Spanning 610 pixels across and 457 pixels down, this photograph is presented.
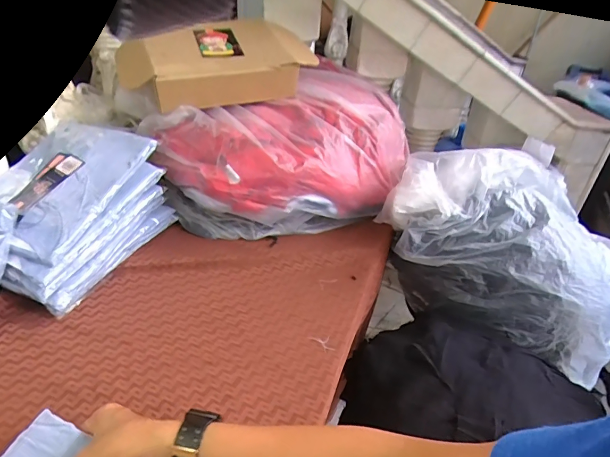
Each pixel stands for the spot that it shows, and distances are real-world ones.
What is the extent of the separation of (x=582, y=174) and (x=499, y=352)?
2.334 feet

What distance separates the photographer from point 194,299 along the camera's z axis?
662 mm

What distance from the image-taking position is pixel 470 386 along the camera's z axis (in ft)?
1.802

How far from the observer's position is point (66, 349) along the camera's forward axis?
0.557 m

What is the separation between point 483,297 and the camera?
2.361ft

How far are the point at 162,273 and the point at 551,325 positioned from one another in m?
0.701

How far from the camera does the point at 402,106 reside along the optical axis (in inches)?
44.24

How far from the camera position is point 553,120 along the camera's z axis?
3.299 ft

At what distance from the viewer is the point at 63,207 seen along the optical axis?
1.950 feet

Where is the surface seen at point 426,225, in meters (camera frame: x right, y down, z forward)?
(0.229, -0.005, 0.727)

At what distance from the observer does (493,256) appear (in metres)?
0.697

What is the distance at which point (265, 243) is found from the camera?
768 millimetres

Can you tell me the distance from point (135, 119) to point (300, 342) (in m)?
0.565

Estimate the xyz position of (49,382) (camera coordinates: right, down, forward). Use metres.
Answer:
(-0.340, 0.204, 0.512)

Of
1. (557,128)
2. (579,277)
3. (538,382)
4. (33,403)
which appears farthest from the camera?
(557,128)

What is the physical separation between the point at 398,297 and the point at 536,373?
0.700m

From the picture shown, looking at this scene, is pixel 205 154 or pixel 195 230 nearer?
pixel 205 154

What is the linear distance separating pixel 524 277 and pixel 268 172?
0.485 m

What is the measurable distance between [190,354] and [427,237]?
469mm

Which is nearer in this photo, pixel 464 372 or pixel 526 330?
pixel 464 372

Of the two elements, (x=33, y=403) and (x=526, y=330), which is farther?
(x=526, y=330)

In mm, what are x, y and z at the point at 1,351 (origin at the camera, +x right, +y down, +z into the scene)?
(-430, 174, 546)

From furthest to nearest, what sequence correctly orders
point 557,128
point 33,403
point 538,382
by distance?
1. point 557,128
2. point 538,382
3. point 33,403
